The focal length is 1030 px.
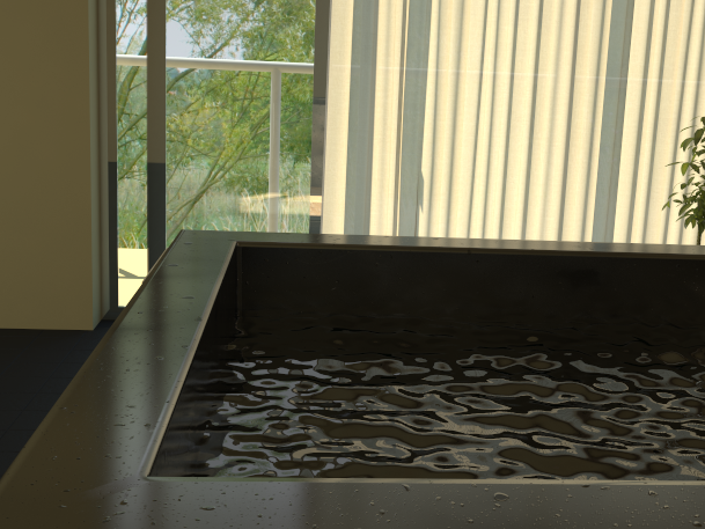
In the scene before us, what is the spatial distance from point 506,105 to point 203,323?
2802mm

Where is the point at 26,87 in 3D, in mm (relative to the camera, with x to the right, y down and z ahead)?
(-1141, -620, 3653)

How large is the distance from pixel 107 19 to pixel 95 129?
1.31 feet

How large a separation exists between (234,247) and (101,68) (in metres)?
2.52

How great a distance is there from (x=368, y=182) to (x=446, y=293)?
85.4 inches

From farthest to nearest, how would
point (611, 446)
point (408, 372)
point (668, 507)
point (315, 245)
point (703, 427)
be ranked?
point (315, 245), point (408, 372), point (703, 427), point (611, 446), point (668, 507)

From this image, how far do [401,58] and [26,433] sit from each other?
179 centimetres

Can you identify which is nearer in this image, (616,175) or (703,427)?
(703,427)

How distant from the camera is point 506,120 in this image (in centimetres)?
372

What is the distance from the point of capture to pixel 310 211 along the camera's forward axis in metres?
3.94

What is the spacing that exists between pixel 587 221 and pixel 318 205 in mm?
1016

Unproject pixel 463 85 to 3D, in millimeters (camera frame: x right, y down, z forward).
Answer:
(398, -642, 3663)

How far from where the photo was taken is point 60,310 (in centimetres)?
381

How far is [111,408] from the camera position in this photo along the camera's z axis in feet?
2.67

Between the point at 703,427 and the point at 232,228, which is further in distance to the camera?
the point at 232,228

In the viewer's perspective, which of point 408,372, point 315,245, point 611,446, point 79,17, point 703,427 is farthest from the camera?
point 79,17

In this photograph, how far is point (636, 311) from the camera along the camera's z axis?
1.60 metres

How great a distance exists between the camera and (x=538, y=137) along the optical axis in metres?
3.71

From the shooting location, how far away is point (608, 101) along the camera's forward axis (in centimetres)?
372

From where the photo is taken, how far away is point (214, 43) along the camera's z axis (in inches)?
150

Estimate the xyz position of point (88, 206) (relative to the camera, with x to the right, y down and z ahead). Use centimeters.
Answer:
(-95, -21, 374)

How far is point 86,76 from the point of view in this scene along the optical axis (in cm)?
365
